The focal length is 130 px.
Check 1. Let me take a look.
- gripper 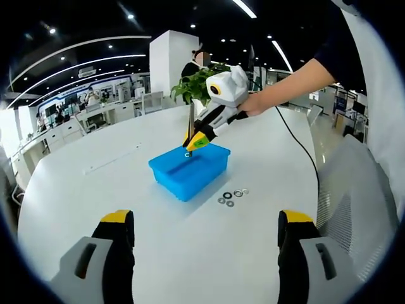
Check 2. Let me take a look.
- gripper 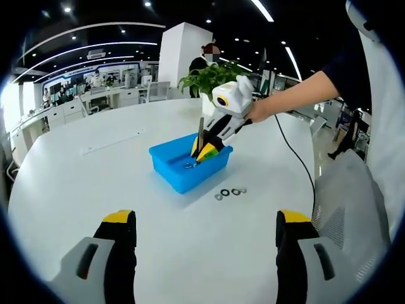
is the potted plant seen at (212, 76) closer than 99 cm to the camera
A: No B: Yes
B
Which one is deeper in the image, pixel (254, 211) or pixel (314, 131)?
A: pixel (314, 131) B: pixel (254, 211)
A
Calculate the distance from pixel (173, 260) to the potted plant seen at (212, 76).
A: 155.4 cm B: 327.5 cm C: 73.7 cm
C
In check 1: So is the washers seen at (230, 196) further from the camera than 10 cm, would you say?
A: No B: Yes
B
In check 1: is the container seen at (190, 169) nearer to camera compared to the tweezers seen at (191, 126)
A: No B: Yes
A
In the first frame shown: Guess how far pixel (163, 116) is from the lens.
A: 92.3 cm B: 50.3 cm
A
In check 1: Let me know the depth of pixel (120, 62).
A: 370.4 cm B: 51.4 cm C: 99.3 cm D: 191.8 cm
A
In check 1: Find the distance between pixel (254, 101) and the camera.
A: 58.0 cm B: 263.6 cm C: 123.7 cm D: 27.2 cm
D
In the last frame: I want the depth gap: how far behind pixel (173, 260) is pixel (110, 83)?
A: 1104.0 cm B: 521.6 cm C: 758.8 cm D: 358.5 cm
D
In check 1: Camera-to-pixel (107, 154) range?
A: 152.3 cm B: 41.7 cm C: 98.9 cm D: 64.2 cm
B
